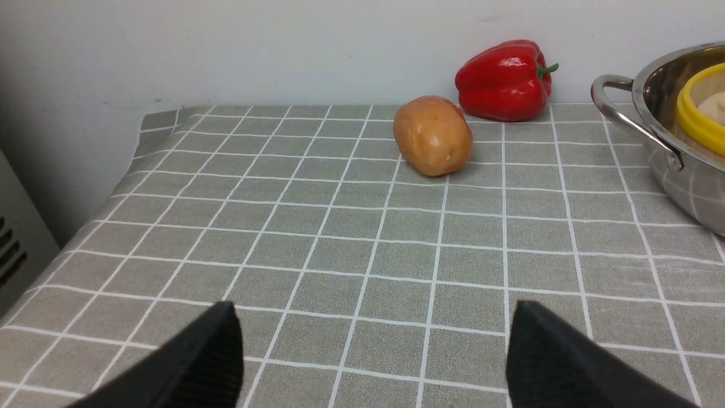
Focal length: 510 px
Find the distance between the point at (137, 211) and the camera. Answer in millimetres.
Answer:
Maybe 432 millimetres.
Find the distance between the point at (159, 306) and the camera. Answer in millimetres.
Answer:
Maybe 341 millimetres.
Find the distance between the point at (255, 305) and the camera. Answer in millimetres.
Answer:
Maybe 336 millimetres.
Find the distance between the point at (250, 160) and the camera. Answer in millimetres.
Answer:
Maybe 487 millimetres.
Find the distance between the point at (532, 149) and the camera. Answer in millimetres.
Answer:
Maybe 465 millimetres.
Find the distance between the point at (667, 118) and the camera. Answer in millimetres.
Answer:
Maybe 416 millimetres.
